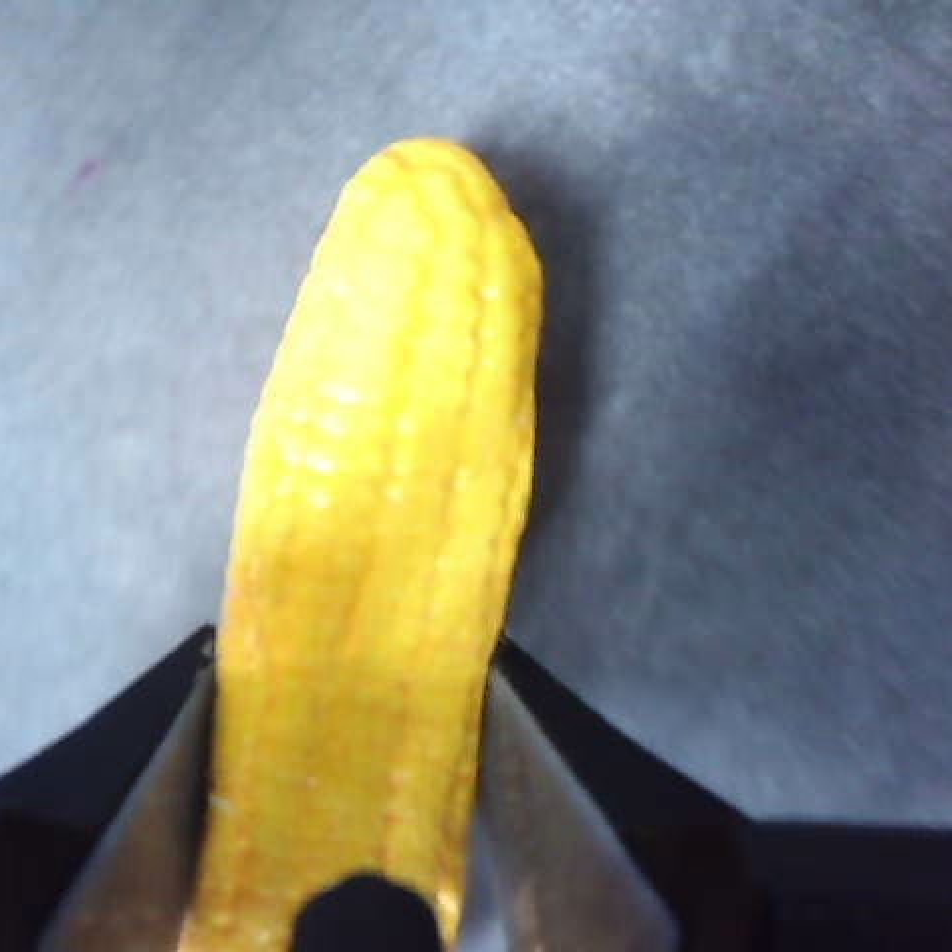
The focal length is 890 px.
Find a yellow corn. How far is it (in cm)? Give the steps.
Pixel: (389, 447)
Edges: (235, 533), (507, 575)
Size in the image = √((507 − 235)² + (575 − 533)²) = 275 px
True size ≈ 3.5 cm
Depth = focal length × true size / size in the image = 890 × 3.5 / 275 = 11.3 cm
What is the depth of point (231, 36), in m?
0.144
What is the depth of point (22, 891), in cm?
7.3
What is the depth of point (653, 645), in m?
0.142
